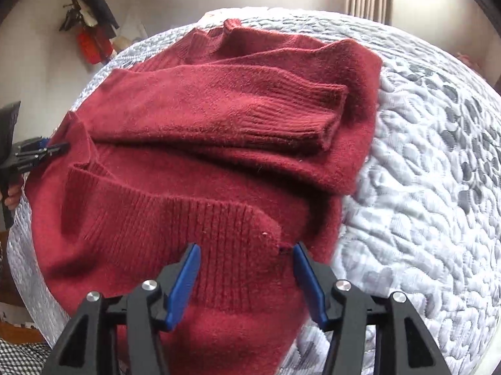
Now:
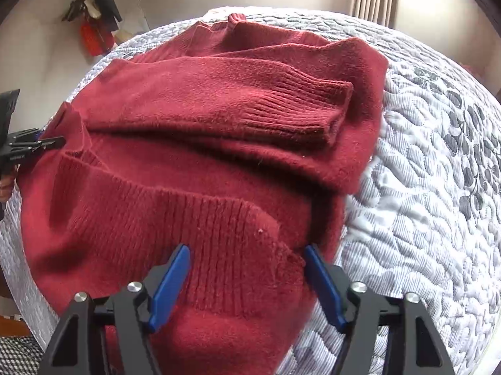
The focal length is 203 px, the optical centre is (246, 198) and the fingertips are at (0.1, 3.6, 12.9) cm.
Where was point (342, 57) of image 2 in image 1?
[336, 59]
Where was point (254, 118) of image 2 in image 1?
[253, 126]
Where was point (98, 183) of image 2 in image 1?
[108, 193]
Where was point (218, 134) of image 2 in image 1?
[219, 142]
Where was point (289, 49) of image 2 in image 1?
[285, 54]
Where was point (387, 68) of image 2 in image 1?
[381, 67]
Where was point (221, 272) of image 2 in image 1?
[228, 272]
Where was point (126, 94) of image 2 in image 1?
[128, 105]
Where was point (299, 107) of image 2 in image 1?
[295, 113]
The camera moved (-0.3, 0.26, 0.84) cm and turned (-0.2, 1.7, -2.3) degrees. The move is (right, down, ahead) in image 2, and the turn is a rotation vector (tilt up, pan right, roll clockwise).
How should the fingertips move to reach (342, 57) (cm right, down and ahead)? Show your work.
In image 1: (336, 59)
Lens distortion: too large to triangulate
Estimated depth ≈ 13.8 cm
Right of the camera ≈ 8.9 cm
Down from the camera ≈ -13.1 cm
From the fingertips = (right, down, depth) − fingertips = (8.9, -13.1, 13.8) − (0.1, 3.6, 12.9) = (8.8, -16.7, 0.9) cm
Between the fingers? no
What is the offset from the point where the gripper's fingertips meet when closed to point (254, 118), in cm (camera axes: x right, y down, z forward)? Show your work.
In image 1: (253, 126)
Lens distortion: small
Without the rotation = (253, 126) rotated by (0.2, -1.7, 2.3) degrees = (250, 125)
Shift in y = 125 − 118 = 7 px, too small to triangulate
Estimated depth ≈ 13.9 cm
Right of the camera ≈ 0.6 cm
Down from the camera ≈ -5.8 cm
From the fingertips = (right, down, depth) − fingertips = (0.6, -5.8, 13.9) − (0.1, 3.6, 12.9) = (0.5, -9.4, 1.0) cm
Between the fingers? no
